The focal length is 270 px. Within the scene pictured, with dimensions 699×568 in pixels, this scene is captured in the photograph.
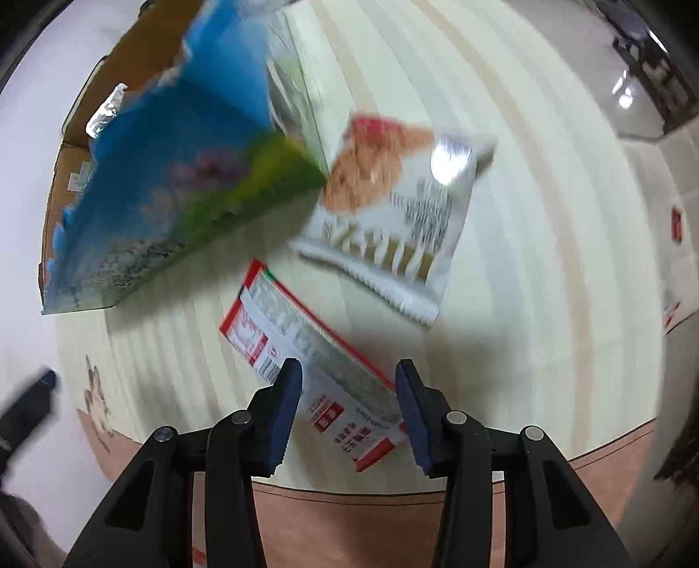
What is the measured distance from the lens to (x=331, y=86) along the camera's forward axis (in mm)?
147

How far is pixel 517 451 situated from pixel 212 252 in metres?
0.213

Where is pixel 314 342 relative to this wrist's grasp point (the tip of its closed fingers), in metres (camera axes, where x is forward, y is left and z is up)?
(0.025, 0.022, 0.009)

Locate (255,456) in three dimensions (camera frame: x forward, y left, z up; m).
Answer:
(0.062, 0.026, -0.045)

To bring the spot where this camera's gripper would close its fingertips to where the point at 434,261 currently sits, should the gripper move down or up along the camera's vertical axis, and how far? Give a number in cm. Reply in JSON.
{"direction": "up", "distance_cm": 5.4}

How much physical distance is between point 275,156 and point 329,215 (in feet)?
0.155

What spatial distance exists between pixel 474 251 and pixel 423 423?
0.296 ft

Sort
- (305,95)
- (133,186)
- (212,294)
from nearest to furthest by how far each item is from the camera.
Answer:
1. (133,186)
2. (305,95)
3. (212,294)

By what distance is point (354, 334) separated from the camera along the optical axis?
0.490 feet

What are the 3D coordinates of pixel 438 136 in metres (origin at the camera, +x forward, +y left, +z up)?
(0.121, -0.047, 0.085)

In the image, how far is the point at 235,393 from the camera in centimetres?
18.2

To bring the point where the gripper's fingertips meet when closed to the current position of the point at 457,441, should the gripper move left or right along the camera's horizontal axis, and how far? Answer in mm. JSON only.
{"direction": "right", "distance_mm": 30}

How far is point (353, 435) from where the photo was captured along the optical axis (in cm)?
14.9

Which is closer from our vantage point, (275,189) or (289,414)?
(289,414)

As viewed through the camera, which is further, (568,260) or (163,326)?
(163,326)

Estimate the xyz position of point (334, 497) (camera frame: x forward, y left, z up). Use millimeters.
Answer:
(160, 12, -151)

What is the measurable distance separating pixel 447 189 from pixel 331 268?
0.250 ft

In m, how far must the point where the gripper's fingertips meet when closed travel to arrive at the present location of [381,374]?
0.023

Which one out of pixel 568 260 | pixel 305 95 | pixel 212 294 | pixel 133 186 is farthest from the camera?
pixel 212 294

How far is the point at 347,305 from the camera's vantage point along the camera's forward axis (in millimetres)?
150

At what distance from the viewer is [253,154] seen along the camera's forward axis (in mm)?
101

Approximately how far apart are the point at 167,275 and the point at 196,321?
0.194 ft

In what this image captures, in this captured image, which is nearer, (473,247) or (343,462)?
(473,247)

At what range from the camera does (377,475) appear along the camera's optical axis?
14.9 centimetres

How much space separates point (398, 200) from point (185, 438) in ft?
0.453

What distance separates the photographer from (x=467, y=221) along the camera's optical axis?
12.7 cm

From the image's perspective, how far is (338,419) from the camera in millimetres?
151
